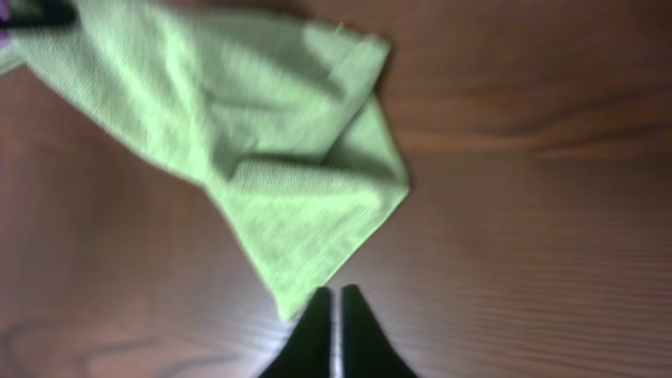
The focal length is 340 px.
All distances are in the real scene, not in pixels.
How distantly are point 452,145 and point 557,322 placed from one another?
14.0 cm

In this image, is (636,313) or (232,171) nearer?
(636,313)

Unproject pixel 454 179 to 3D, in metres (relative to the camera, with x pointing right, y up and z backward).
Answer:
(0.091, 0.006, -0.255)

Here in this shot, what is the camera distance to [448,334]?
24.4 centimetres

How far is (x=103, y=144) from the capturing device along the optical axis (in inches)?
14.28

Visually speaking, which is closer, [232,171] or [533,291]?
[533,291]

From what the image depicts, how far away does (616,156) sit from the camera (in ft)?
0.740

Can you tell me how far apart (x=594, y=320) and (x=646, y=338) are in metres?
0.027

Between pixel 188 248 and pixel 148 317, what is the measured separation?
0.079 meters

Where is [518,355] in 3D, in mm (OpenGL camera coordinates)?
(126, -115, -230)

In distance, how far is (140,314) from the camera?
0.326 metres

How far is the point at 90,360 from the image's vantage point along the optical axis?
1.108 ft

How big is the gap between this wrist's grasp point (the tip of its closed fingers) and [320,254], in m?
0.183

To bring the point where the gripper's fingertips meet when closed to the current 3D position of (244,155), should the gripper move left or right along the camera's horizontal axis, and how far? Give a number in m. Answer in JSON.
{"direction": "left", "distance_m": 0.076}

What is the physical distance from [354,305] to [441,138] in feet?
0.677

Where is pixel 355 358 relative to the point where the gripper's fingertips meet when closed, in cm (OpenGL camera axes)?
(0.4, 0.4, 3.4)

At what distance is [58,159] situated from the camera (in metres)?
0.381

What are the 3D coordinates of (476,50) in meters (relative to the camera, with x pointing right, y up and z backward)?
(0.110, 0.105, -0.259)

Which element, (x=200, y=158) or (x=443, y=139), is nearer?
(x=443, y=139)

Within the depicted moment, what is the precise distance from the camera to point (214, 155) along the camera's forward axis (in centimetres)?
28.8

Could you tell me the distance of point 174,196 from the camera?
328 mm

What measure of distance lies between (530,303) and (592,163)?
10.5 cm

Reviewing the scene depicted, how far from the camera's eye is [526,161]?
24.1 cm

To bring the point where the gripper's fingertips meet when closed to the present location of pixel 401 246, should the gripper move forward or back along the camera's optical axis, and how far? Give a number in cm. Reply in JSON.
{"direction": "forward", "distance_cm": 16.6}

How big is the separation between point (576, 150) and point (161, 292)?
1.197 ft
